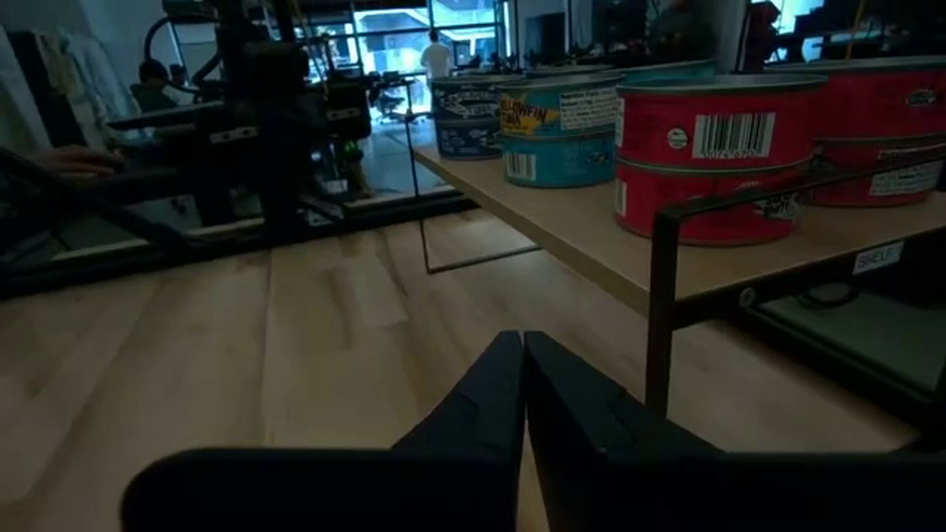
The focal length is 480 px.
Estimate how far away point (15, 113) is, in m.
2.84
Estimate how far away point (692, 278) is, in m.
0.18
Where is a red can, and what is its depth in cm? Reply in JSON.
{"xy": [725, 123], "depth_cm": 18.3}
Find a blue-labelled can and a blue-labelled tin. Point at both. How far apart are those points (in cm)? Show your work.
Blue-labelled can: at (464, 95), depth ≈ 41.4 cm
Blue-labelled tin: at (550, 105), depth ≈ 29.5 cm
Gap in the image plane ≈ 7.4 cm
Depth gap = 41.4 - 29.5 = 11.9 cm
Total distance = sqrt(gap in the image plane^2 + depth gap^2) = sqrt(7.4^2 + 11.9^2) = 14.0 cm
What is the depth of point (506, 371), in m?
0.08
